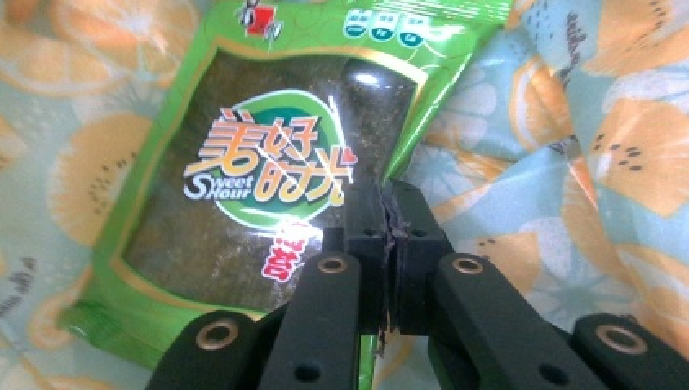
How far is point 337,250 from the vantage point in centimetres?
8.5

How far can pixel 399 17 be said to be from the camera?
5.69 inches

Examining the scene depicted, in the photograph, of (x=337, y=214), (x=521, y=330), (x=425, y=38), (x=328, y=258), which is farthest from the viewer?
(x=425, y=38)

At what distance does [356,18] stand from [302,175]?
0.241 ft

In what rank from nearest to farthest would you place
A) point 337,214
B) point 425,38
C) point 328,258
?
point 328,258, point 337,214, point 425,38

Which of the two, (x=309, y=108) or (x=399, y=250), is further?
(x=309, y=108)

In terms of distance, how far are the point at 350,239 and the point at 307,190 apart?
4.6 centimetres

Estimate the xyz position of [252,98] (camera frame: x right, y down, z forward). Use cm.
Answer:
(-3.7, -3.9, 14.2)

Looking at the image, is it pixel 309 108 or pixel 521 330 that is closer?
pixel 521 330

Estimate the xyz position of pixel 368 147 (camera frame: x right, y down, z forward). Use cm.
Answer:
(0.8, -1.5, 11.6)

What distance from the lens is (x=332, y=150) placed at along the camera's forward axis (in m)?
0.121

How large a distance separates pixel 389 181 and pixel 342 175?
1.9 cm

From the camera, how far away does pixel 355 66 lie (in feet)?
0.456

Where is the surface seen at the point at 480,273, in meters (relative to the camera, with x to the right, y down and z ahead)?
(0.026, 0.015, 0.068)

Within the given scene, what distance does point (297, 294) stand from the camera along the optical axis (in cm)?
6.2

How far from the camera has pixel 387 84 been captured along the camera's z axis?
13.1cm

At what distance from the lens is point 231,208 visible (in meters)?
0.136

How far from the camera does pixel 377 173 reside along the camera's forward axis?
11.2 cm

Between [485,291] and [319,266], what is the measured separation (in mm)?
31

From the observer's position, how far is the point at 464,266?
72mm

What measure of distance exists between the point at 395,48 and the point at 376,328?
0.349 ft

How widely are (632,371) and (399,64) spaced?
0.113 metres

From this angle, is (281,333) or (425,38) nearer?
(281,333)
